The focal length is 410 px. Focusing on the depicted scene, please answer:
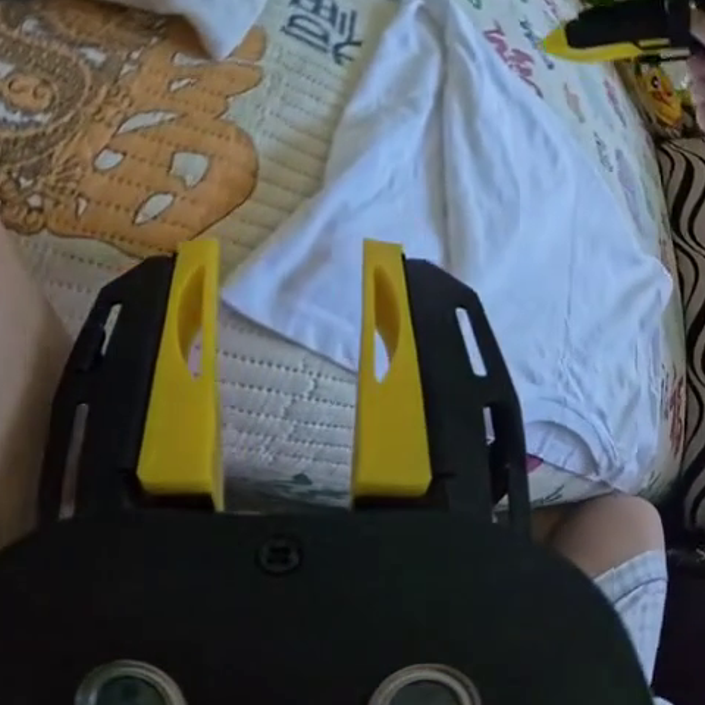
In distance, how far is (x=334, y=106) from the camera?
0.670ft

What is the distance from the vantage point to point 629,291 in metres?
0.427

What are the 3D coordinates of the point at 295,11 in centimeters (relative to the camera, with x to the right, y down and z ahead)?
(-2.9, -20.5, 19.1)

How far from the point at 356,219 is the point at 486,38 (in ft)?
0.966

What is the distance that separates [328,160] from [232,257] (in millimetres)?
78

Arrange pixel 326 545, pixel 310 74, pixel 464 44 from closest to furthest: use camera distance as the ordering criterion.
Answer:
1. pixel 326 545
2. pixel 310 74
3. pixel 464 44

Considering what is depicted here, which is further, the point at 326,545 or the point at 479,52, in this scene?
the point at 479,52

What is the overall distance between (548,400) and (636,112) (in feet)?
3.210

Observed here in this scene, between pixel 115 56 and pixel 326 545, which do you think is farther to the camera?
pixel 115 56

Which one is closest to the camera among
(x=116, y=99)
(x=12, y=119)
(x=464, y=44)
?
(x=12, y=119)

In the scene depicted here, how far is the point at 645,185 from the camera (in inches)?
26.69

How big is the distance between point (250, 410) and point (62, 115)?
155 mm

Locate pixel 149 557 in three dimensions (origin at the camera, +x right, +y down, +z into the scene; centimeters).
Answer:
(-2.7, 3.1, 5.2)

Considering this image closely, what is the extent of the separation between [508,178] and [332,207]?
18.6 cm

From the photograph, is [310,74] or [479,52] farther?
[479,52]

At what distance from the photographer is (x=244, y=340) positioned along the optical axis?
0.175 meters

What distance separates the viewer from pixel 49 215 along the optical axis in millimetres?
127

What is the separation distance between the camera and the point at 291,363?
0.616ft

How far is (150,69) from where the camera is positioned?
145 millimetres

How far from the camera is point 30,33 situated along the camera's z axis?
106 millimetres

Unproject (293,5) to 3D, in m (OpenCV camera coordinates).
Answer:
(-0.030, -0.209, 0.189)

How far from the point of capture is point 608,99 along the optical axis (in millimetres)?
609

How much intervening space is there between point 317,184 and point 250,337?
0.085 meters
